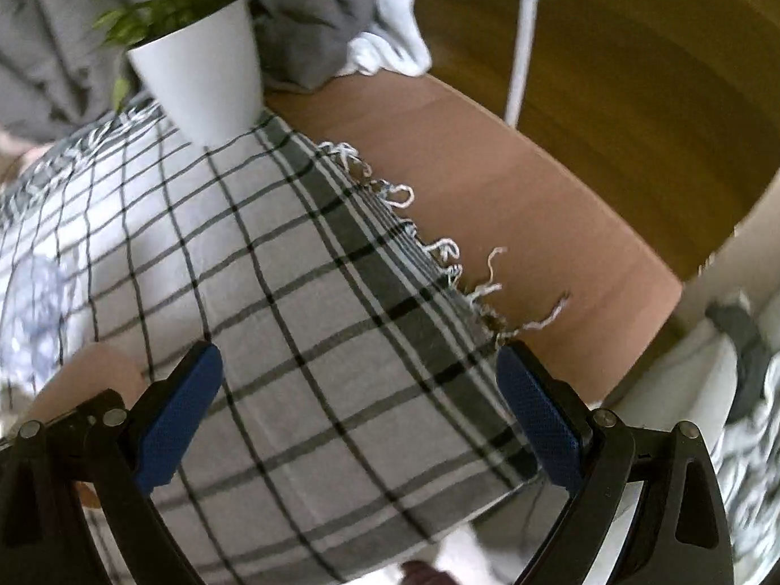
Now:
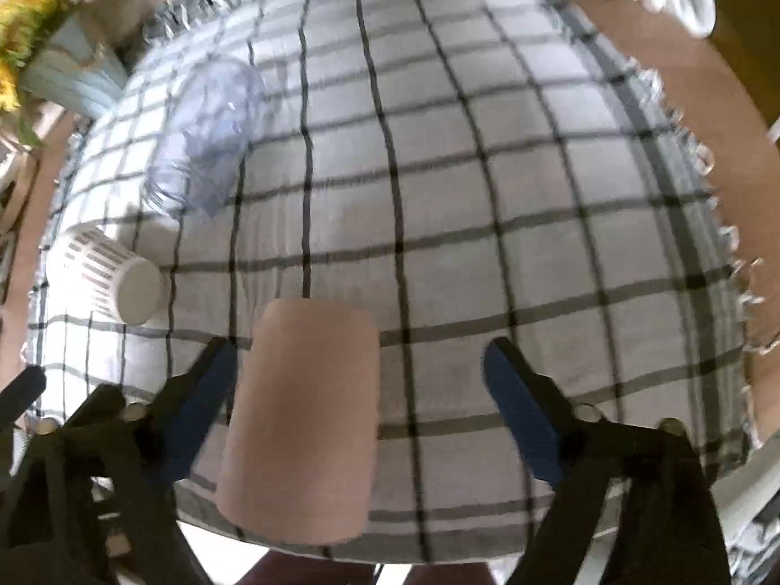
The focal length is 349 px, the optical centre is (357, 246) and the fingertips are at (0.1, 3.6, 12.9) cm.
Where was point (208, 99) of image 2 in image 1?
[34, 286]
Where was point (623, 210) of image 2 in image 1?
[308, 282]
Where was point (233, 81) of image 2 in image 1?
[47, 269]
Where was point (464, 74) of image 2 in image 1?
[185, 221]
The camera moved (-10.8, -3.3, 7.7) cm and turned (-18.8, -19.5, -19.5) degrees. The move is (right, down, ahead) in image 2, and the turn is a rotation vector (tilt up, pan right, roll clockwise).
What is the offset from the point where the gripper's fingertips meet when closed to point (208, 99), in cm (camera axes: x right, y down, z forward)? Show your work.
Same point in image 1: (34, 286)
Lens distortion: too large to triangulate
Depth ~ 22.0 cm
Right of the camera ~ -10.8 cm
Down from the camera ~ -10.7 cm
From the fingertips = (right, down, depth) - fingertips = (-10.8, -10.7, 22.0) - (0.1, 3.6, 12.9) = (-10.9, -14.3, 9.1) cm
Would the fingertips close on that exact spot? no
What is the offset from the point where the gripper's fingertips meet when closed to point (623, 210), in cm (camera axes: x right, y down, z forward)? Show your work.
Same point in image 1: (308, 282)
Lens distortion: too large to triangulate
Depth ~ 17.0 cm
Right of the camera ~ 16.6 cm
Down from the camera ~ -2.3 cm
From the fingertips = (right, down, depth) - fingertips = (16.6, -2.3, 17.0) - (0.1, 3.6, 12.9) = (16.5, -5.9, 4.1) cm
Would the fingertips close on that exact spot? no
